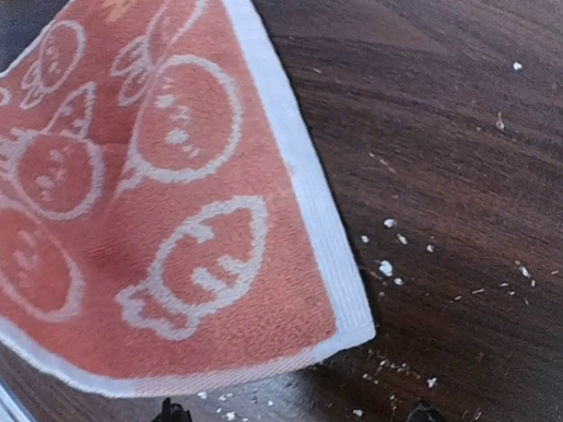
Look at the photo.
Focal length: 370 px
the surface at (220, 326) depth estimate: 0.13 meters
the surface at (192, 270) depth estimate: 0.13 meters
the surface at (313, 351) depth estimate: 0.12 meters
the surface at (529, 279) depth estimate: 0.10 meters
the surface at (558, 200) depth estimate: 0.10 meters
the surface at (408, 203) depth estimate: 0.12 meters
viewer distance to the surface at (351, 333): 0.12 meters
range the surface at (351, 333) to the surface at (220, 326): 0.05 meters
